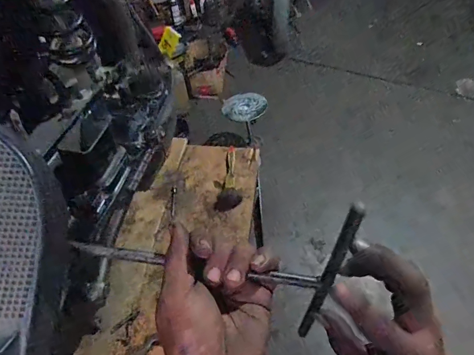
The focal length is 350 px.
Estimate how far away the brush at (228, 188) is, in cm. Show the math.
Edge pixels: (234, 147), (219, 211)
True span across the view ≈ 14.6 cm
Apparent span = sqrt((234 - 219)^2 + (211 - 147)^2) = 66 px
Distance from the camera = focal length * true span / apparent span = 350 * 14.6 / 66 = 77.4 cm
